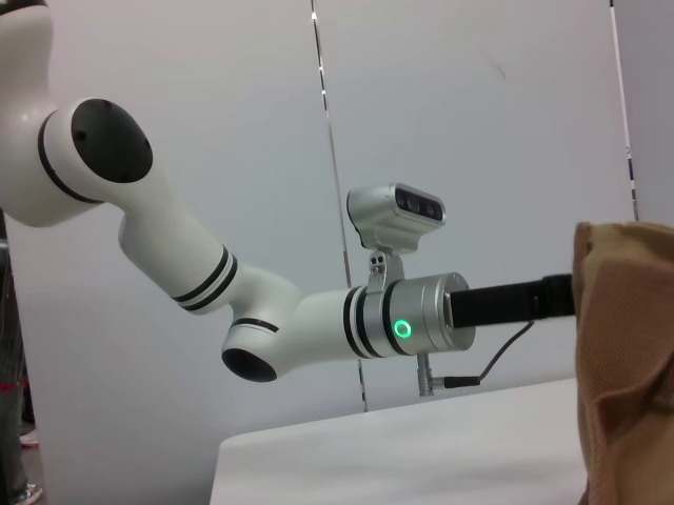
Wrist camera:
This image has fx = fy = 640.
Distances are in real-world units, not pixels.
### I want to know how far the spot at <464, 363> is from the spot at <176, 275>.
20.2 in

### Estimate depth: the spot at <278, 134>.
33.8 in

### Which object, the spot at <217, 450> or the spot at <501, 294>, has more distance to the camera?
the spot at <217, 450>

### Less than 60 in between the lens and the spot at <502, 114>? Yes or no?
yes

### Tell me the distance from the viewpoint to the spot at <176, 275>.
21.1 in

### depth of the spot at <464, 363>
36.2 in

